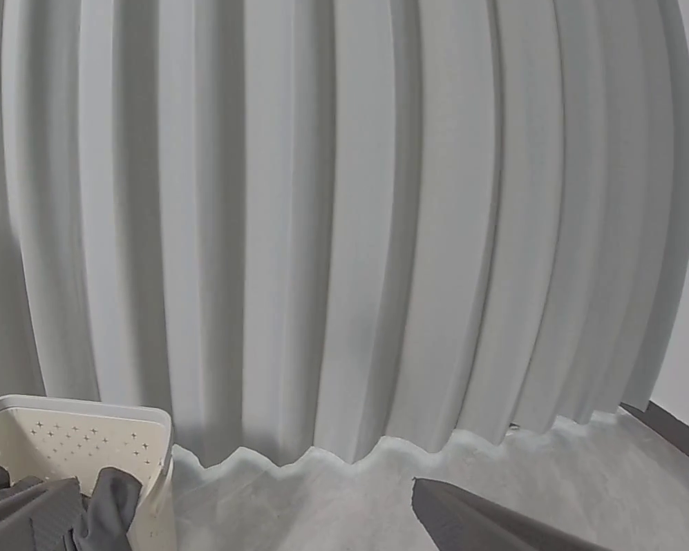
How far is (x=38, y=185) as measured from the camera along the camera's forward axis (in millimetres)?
594

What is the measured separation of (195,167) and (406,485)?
93.7 centimetres

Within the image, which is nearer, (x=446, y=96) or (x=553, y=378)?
(x=446, y=96)

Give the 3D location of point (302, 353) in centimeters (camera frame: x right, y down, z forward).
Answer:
(-9.4, 18.2, 83.3)

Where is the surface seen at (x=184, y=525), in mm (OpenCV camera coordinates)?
(-328, 569, 641)

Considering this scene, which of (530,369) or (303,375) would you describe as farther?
(530,369)

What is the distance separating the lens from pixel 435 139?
33.91 inches

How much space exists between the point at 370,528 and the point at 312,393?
0.359m

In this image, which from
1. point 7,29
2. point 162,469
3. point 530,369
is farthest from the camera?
point 530,369

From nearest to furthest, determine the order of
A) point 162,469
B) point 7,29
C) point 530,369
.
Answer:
point 162,469 → point 7,29 → point 530,369

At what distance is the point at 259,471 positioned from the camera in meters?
0.874

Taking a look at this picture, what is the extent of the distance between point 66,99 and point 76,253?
374 millimetres

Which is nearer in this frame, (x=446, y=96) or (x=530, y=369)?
(x=446, y=96)

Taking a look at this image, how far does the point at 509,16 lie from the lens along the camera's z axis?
827 millimetres

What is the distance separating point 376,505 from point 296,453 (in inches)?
9.77

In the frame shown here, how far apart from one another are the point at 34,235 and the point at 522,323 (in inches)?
49.04

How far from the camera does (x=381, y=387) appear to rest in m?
0.929

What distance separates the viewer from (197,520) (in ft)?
2.181

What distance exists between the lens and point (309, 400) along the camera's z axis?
896mm

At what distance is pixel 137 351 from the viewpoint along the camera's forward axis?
2.358 ft

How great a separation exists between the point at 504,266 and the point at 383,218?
15.38 inches

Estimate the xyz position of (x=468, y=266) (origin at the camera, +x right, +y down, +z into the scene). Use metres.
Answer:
(0.301, -0.024, 0.892)

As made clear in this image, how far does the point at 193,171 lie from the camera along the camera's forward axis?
26.27 inches
